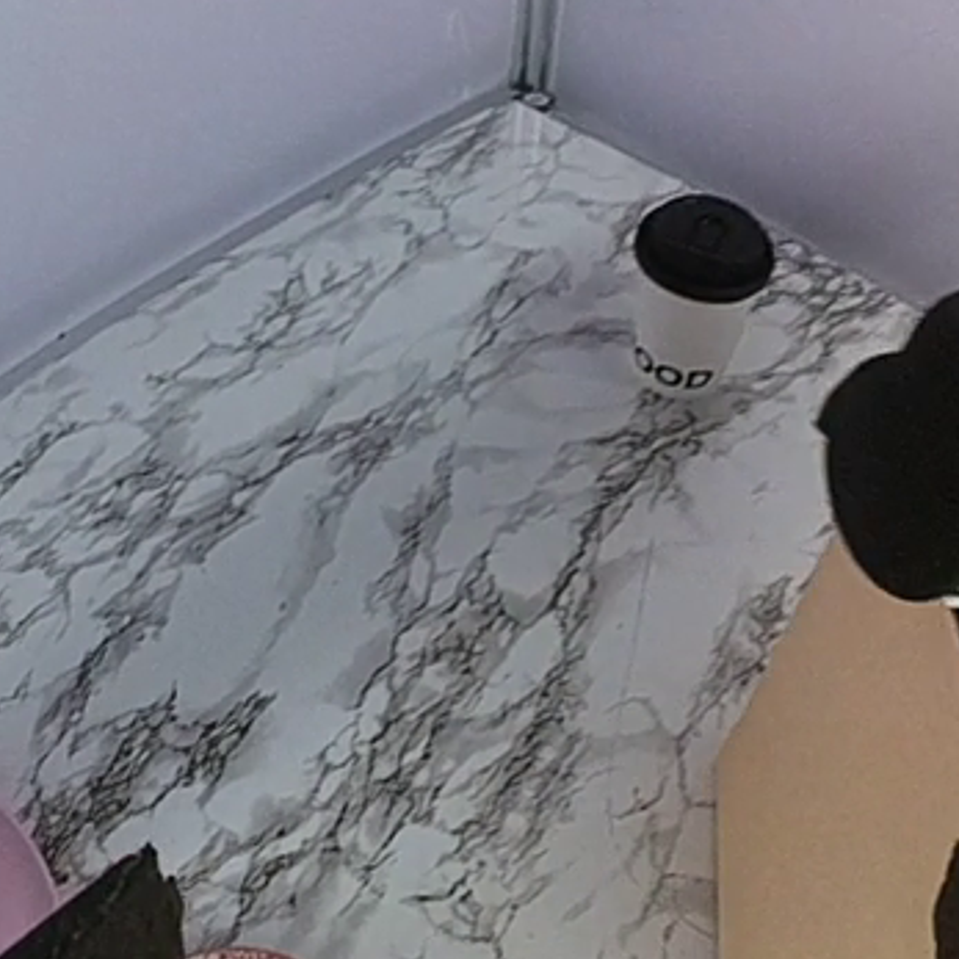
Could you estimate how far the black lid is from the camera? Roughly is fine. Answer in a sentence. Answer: That's 55 centimetres.
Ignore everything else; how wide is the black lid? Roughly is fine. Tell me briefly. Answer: roughly 8 centimetres
